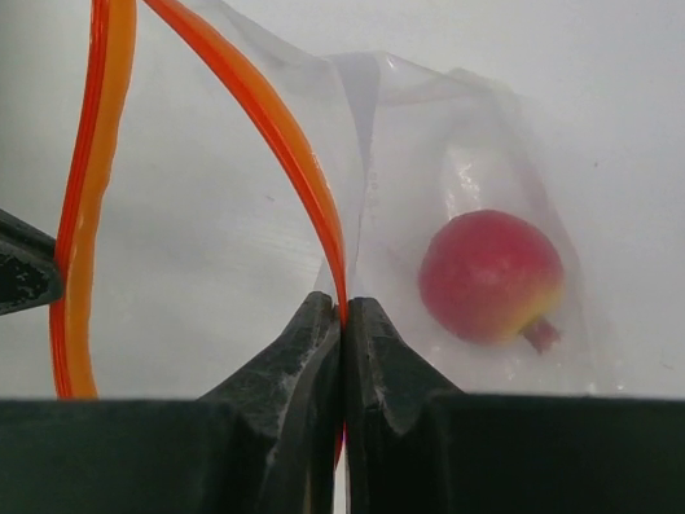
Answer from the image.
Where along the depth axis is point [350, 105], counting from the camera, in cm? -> 38.2 cm
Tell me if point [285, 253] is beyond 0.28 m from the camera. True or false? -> true
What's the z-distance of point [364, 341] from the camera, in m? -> 0.111 m
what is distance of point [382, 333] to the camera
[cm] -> 11.5 cm
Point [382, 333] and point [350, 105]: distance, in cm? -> 29.3 cm
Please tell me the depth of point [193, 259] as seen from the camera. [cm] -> 38.0 cm
